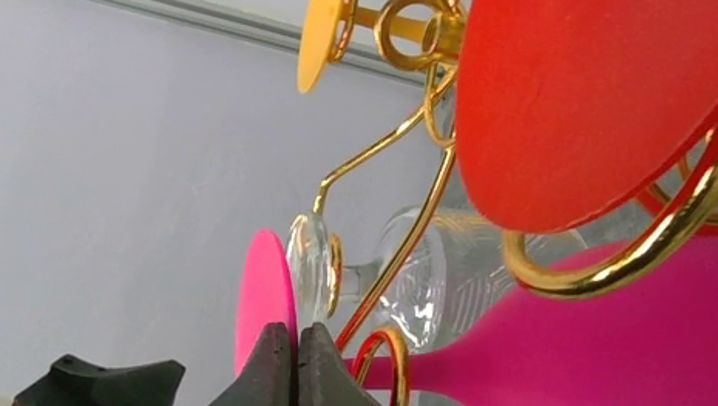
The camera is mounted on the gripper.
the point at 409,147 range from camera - 105.9 cm.
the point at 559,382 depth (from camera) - 16.2 cm.
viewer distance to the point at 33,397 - 46.9 cm.
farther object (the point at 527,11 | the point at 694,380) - The point at 694,380.
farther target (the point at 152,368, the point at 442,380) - The point at 152,368.
